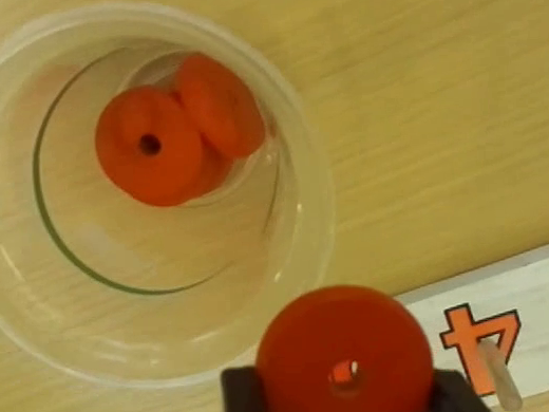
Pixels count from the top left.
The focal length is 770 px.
- Someone behind the camera is looking at the separate orange disc near <343, 350>. Which way should they turn their head to see the orange circle near <151, 147>, left or right?
- Left
- If I'm looking into the lens and want the separate orange disc near <343, 350> moved next to the orange circle near <151, 147>, do I move it to my right or left?
- Right
- Pulled directly away from the camera, would the separate orange disc near <343, 350> lead the way ahead of the orange circle near <151, 147>?
- No
- After exchanging the positions of the separate orange disc near <343, 350> and the orange circle near <151, 147>, would the camera see the orange circle near <151, 147> as the nearer of the two?
- Yes
